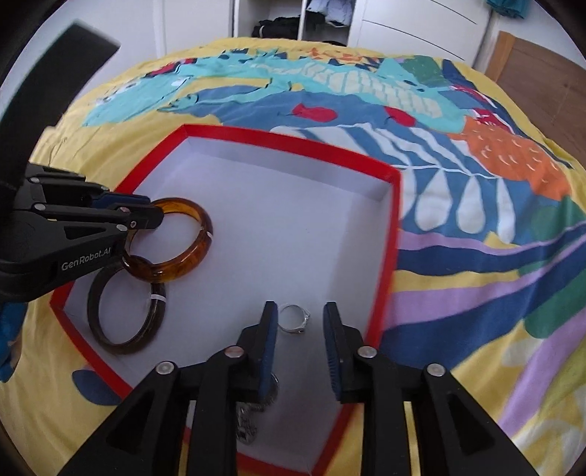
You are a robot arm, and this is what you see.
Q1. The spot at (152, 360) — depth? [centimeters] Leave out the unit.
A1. 10.9

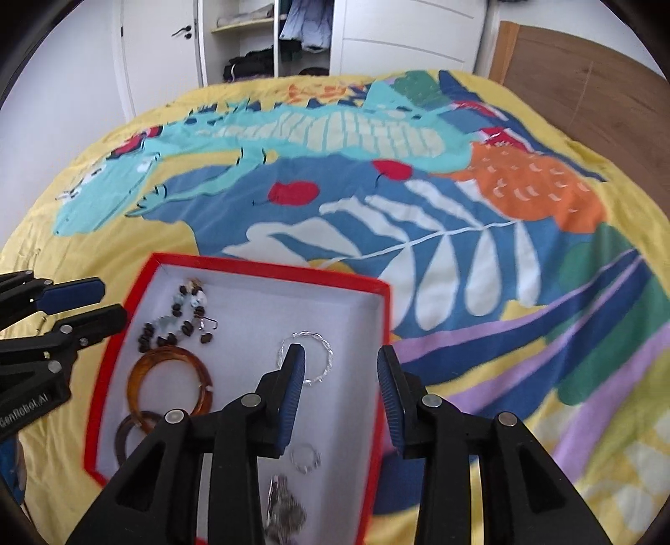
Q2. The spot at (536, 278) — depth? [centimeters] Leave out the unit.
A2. 21.3

